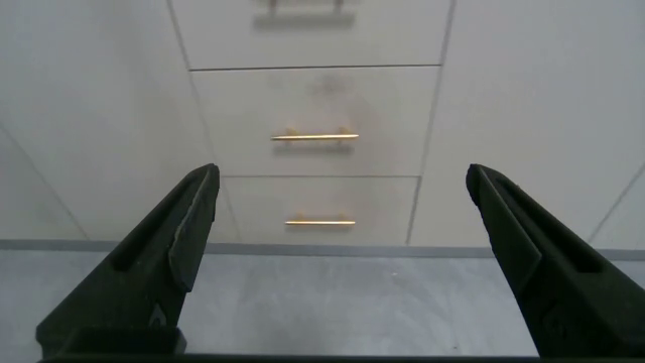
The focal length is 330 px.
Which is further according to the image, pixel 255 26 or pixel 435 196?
pixel 435 196

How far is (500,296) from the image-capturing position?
2.447 feet

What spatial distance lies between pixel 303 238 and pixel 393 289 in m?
0.250

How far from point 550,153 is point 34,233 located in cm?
124.5

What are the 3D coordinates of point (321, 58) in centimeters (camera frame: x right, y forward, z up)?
(0.0, 52.4, 19.3)

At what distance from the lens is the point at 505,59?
519mm

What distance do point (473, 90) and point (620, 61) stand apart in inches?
8.71

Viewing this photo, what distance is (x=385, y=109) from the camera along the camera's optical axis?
0.583 m

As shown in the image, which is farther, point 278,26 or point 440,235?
point 440,235

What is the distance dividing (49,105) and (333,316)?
68.4 centimetres

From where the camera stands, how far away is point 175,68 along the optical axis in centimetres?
54.1

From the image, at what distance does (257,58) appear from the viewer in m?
0.526

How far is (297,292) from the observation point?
75.7 cm

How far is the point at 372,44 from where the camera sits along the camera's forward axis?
50.7cm

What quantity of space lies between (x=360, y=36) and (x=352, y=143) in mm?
200

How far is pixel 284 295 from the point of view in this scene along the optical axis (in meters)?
0.750

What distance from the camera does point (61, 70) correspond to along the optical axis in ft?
1.791

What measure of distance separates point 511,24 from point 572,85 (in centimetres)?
16.6

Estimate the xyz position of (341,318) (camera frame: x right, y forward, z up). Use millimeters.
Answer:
(41, 714, -299)

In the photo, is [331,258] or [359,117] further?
[331,258]

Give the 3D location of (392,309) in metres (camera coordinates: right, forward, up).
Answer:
(0.157, 0.734, -0.287)
